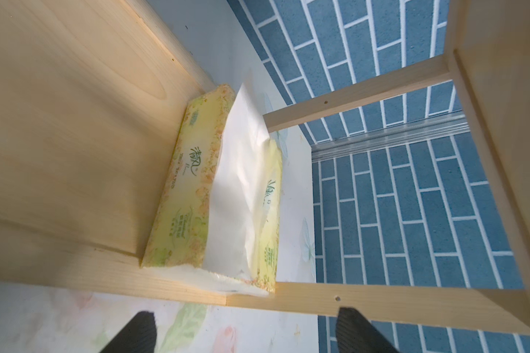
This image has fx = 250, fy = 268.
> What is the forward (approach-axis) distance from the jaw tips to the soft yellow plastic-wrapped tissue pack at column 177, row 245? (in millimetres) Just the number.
42
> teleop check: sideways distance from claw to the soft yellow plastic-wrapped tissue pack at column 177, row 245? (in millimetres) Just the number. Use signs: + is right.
-38
